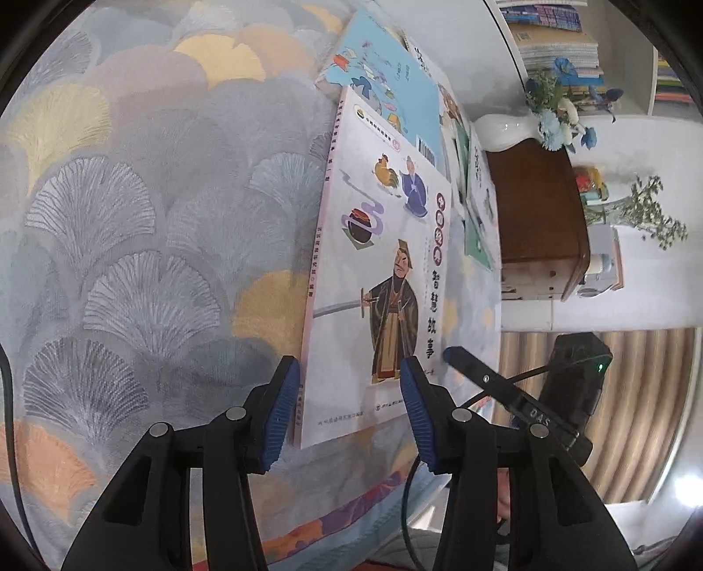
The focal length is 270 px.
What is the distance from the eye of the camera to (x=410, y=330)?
20.8 centimetres

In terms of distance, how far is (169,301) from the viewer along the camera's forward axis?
0.084 metres

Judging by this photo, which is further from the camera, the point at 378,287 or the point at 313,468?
the point at 378,287

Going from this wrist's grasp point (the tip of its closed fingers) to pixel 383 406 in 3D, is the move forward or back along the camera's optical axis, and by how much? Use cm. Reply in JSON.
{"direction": "forward", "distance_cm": 4.8}

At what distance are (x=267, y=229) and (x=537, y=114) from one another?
24.20 inches

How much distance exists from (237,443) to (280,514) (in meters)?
0.091

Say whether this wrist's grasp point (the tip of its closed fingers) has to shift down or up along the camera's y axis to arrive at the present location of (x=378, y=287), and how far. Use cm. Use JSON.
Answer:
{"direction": "up", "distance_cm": 3.8}

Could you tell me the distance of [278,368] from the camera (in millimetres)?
105

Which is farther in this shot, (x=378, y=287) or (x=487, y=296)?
(x=487, y=296)

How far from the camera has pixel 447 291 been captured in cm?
26.8

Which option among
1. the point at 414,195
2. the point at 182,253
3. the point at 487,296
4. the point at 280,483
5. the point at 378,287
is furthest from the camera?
the point at 487,296

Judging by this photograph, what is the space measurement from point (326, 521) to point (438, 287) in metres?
0.222

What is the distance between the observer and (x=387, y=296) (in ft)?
0.607

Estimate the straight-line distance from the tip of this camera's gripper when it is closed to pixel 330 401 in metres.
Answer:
0.030

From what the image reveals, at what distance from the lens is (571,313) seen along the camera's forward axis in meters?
1.353

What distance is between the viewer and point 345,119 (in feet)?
0.518

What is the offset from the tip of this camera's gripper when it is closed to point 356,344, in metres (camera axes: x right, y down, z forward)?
(0.006, -0.004, 0.029)

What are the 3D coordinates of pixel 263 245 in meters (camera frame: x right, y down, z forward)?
(-0.037, -0.021, 0.115)

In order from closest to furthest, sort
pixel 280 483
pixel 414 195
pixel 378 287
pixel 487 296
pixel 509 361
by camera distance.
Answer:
pixel 280 483
pixel 378 287
pixel 414 195
pixel 487 296
pixel 509 361

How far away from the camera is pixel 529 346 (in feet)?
4.887

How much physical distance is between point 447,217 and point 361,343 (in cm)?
19.3

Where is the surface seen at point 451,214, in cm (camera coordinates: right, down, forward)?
(12.3, -9.3, 29.5)

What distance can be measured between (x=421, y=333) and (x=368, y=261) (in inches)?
3.54

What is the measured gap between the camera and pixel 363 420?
0.534 ft

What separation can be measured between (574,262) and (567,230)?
0.080 meters

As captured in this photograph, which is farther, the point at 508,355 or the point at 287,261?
the point at 508,355

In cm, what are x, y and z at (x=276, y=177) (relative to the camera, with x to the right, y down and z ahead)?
(-3.5, -5.6, 12.0)
